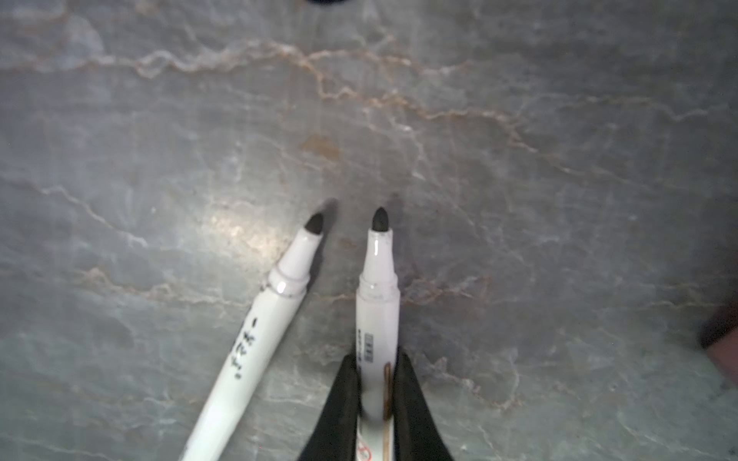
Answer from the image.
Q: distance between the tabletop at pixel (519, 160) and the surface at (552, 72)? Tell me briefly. Just about 2.2 cm.
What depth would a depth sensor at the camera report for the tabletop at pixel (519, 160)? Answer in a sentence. It's about 7.6 cm away.
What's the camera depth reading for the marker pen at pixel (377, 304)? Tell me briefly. 7.5 cm, roughly.
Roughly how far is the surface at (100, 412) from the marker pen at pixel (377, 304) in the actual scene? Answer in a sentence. They're about 13.0 cm apart.
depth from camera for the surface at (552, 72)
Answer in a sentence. That's 7.0 cm.
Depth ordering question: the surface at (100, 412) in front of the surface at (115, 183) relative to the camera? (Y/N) N
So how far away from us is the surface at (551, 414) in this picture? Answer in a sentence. I'd say 10.1 cm.
